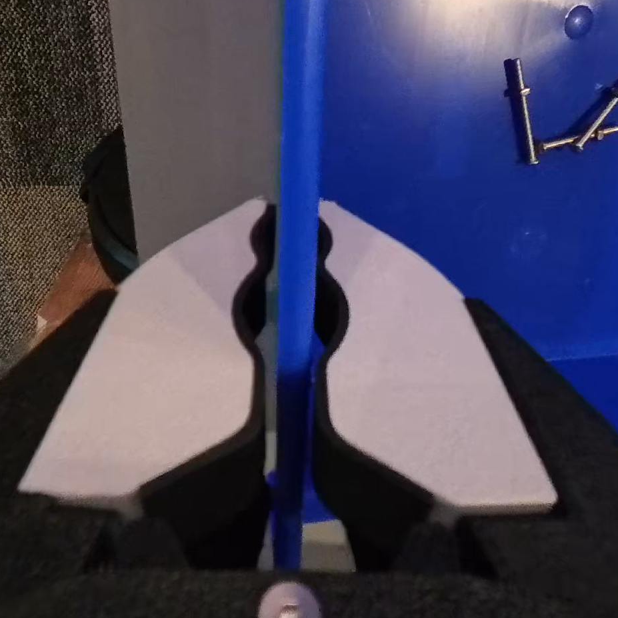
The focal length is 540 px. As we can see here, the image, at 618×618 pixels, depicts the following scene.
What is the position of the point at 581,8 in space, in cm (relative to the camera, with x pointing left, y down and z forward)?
(-8.5, -9.4, 15.9)

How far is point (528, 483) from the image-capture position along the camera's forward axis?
0.069m

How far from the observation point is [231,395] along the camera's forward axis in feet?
0.254

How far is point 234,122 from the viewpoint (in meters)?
0.160

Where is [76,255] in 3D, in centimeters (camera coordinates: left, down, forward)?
(34.2, -8.4, 77.3)

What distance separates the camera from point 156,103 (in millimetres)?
153

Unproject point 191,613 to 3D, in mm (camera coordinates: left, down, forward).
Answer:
(11, 28, 53)

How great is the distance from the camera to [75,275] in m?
0.719

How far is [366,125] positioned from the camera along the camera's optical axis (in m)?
0.166

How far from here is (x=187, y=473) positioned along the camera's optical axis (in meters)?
0.068

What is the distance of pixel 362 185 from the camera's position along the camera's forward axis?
0.176 meters

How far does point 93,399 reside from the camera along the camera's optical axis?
0.076 m
